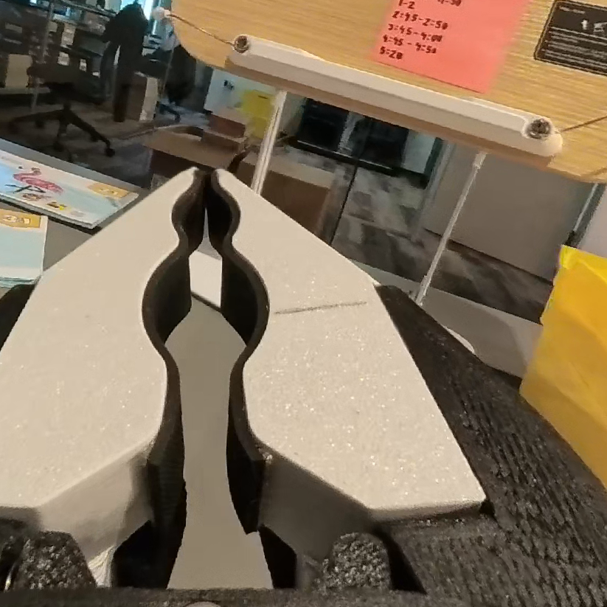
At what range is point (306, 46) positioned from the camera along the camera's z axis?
39.2 centimetres

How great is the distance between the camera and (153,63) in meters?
4.505

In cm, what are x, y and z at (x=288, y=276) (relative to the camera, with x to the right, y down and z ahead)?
(-0.3, -0.5, 9.9)

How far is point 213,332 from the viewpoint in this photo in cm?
36.4

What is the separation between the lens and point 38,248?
377 mm

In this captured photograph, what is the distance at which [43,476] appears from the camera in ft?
0.219

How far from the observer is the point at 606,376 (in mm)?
323

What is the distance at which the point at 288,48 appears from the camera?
1.237ft

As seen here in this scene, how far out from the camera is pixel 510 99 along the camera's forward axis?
0.375 meters

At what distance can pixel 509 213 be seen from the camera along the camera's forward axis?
4.265m
